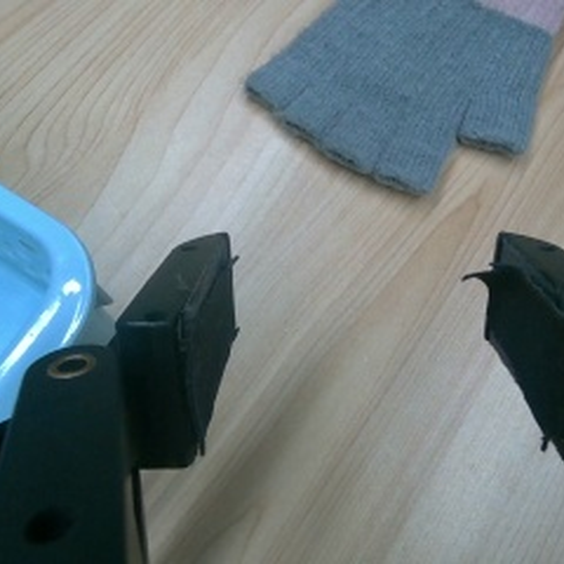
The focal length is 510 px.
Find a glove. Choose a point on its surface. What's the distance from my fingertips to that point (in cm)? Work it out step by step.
Where the fingertips would meet: pixel (351, 260), depth ≈ 10.8 cm
Glove: pixel (410, 76), depth ≈ 22.3 cm
Ahead = object depth - fingertip depth = 22.3 - 10.8 = 11.5 cm
Right of the fingertips ≈ 3.1 cm
Down from the fingertips ≈ -8.6 cm
Total distance = √(ahead² + right² + down²) = √(11.5² + 3.1² + (-8.6)²) = 14.7 cm
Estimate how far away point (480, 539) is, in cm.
16.5
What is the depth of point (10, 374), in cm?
9.4
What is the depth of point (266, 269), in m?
0.194
